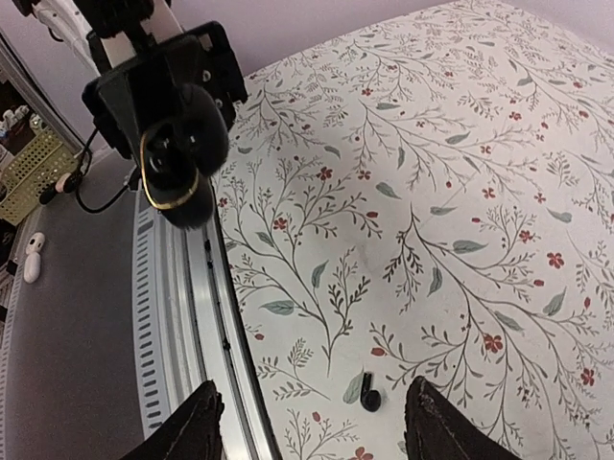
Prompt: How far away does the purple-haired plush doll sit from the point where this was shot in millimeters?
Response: I can't see the purple-haired plush doll here.

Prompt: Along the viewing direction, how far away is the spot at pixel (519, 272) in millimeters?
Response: Maybe 234 millimetres.

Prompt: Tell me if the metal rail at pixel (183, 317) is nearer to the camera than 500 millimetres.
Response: Yes

